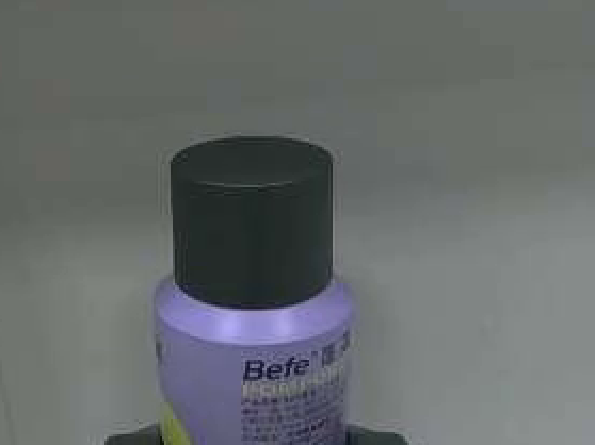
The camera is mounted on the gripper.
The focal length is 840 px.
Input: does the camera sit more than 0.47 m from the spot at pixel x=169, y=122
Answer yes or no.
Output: No.
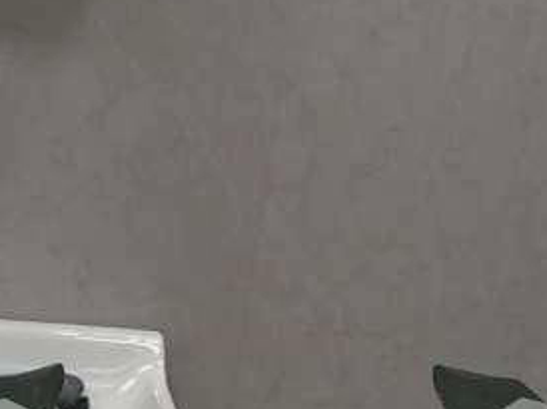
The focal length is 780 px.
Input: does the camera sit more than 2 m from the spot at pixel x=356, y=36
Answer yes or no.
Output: No.
